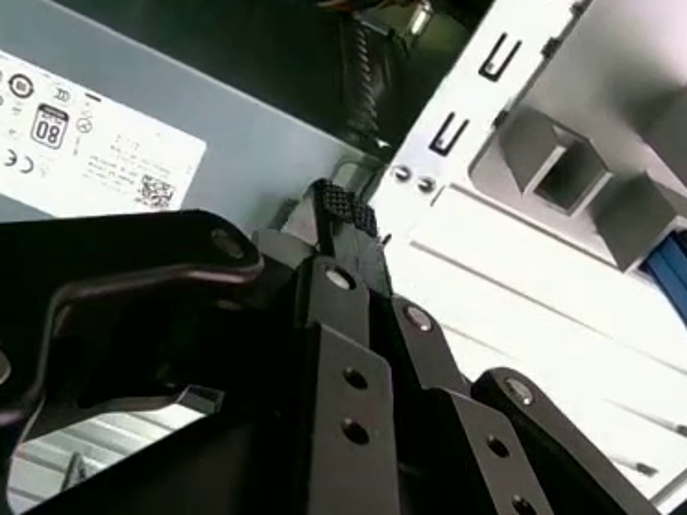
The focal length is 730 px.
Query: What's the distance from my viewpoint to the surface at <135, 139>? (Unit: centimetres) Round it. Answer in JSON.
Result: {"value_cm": 20}
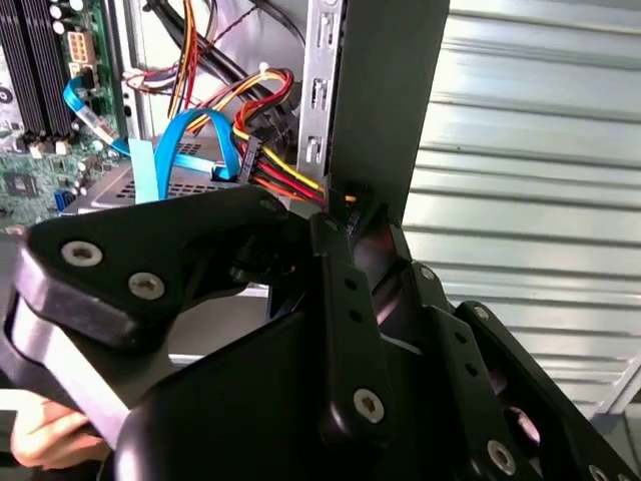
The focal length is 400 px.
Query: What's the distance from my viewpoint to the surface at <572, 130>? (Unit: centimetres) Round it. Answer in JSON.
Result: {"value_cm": 34}
